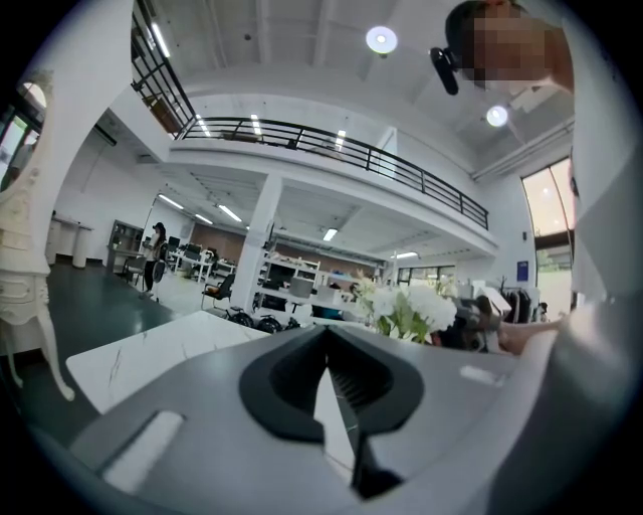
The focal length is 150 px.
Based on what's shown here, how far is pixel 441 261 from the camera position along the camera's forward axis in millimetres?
5062

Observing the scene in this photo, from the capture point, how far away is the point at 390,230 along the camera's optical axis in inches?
161.20

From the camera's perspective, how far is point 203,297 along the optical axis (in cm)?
275.2

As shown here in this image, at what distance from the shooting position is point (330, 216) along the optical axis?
395.7 centimetres

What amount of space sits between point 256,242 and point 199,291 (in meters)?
3.789

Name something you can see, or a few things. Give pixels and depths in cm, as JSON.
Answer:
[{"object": "flowers", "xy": [412, 308], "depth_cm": 18.7}]

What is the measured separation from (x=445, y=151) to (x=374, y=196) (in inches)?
147.97

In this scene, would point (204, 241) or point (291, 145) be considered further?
point (204, 241)

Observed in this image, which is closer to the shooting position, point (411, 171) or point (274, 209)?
point (274, 209)

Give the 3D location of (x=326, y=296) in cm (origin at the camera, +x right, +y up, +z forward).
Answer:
(4.3, -63.1, 224.7)

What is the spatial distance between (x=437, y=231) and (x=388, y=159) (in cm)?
192.7

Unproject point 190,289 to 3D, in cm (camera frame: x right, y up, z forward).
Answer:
(-408.4, -106.4, 372.6)

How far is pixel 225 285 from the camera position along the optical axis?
286.3 cm

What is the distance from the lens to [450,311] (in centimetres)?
15.7

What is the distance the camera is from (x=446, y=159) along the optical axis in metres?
3.470

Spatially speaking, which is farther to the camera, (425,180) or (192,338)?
(425,180)

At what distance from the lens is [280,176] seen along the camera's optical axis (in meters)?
2.089

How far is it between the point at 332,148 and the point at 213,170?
2.271 m
